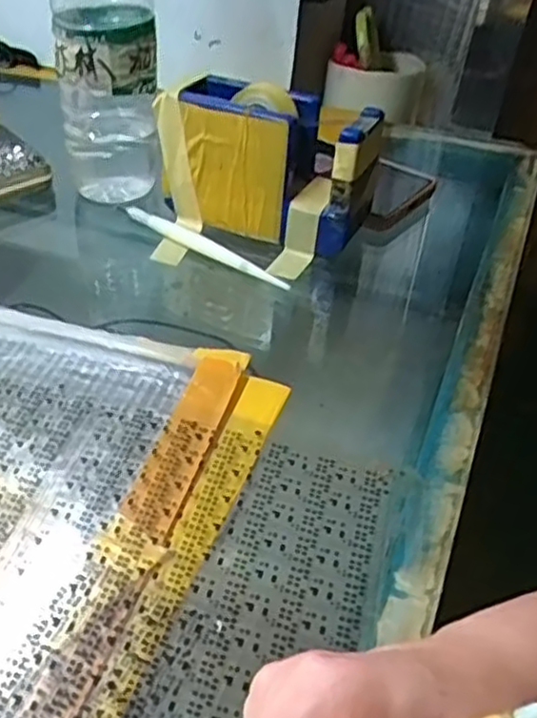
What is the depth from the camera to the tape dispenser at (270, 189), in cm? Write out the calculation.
Edges: (162, 173), (379, 173)
Real size parallel to the image plane ≈ 13.6 cm
Size in pixels = 379 - 162 = 217 px
Focal length ≈ 720 px
Depth = focal length * real size / size in pixels = 720 * 13.6 / 217 = 45.1 cm
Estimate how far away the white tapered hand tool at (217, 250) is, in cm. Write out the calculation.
Edges: (125, 210), (288, 283)
Real size parallel to the image plane ≈ 11.3 cm
Size in pixels = sqrt((288 - 125)^2 + (283 - 210)^2) = 179 px
Depth = focal length * real size / size in pixels = 720 * 11.3 / 179 = 45.5 cm
